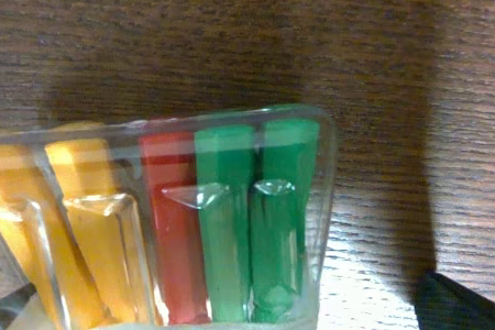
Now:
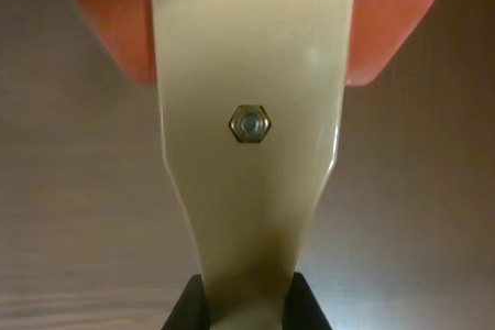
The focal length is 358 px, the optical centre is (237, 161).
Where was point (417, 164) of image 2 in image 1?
out of view
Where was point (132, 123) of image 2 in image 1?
out of view
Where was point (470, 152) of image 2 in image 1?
out of view
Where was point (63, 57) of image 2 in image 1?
out of view
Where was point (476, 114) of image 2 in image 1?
out of view
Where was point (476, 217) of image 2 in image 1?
out of view
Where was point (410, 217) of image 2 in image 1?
out of view
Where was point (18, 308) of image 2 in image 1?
out of view
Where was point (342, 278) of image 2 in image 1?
out of view
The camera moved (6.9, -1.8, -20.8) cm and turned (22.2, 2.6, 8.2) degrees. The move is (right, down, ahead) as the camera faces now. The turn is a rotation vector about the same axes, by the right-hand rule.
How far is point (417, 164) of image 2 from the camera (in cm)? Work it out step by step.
Same point in image 1: out of view, so can't triangulate
Depth ≈ 30.6 cm
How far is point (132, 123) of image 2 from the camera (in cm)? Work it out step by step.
Same point in image 1: out of view, so can't triangulate
Depth ≈ 28.9 cm
